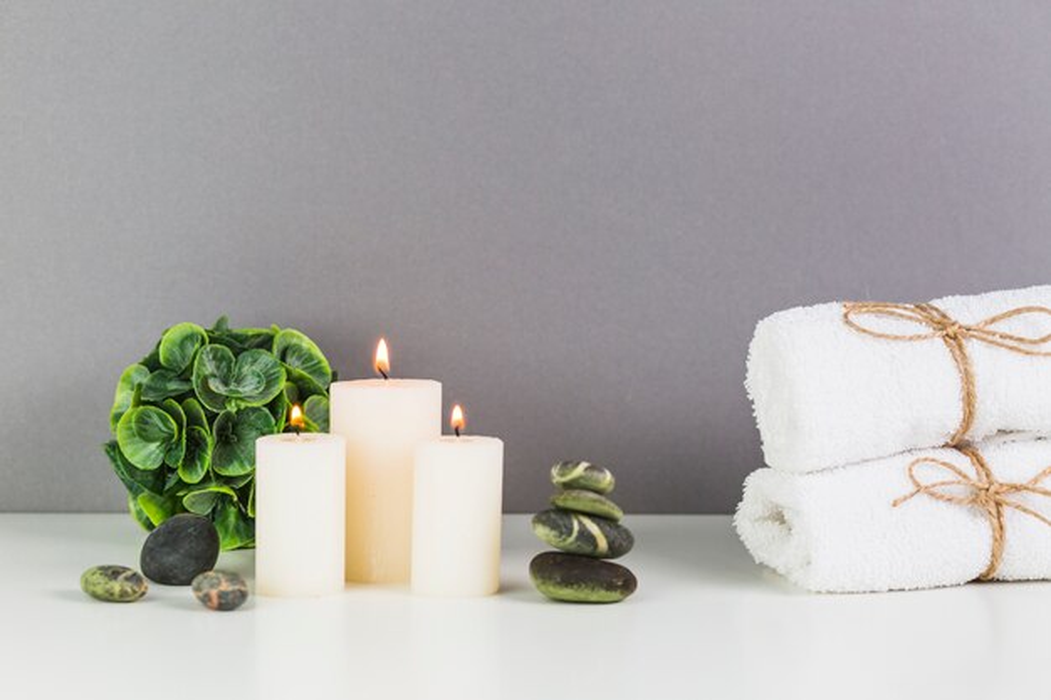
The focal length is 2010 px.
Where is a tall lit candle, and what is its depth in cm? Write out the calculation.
Pixel: (381, 465)
Edge pixels: (375, 581), (385, 341)
Apparent span = √((385 − 375)² + (581 − 341)²) = 240 px
Real span ≈ 15.6 cm
Depth = focal length × real span / apparent span = 2010 × 15.6 / 240 = 130.7 cm
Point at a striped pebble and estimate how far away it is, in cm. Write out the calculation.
Pixel: (583, 534)
Edge pixels: (533, 522), (633, 544)
Apparent span = √((633 − 533)² + (544 − 522)²) = 102 px
Real span ≈ 6.3 cm
Depth = focal length × real span / apparent span = 2010 × 6.3 / 102 = 124.1 cm
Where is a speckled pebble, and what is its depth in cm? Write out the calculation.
Pixel: (113, 583)
Edge pixels: (81, 579), (148, 586)
Apparent span = √((148 − 81)² + (586 − 579)²) = 67 px
Real span ≈ 4.2 cm
Depth = focal length × real span / apparent span = 2010 × 4.2 / 67 = 126.0 cm
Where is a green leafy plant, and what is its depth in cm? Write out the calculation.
Pixel: (210, 420)
Edge pixels: (128, 507), (296, 331)
Apparent span = √((296 − 128)² + (507 − 331)²) = 243 px
Real span ≈ 16.9 cm
Depth = focal length × real span / apparent span = 2010 × 16.9 / 243 = 139.8 cm
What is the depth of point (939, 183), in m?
1.573
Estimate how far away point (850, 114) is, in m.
1.564
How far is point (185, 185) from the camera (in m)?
1.537
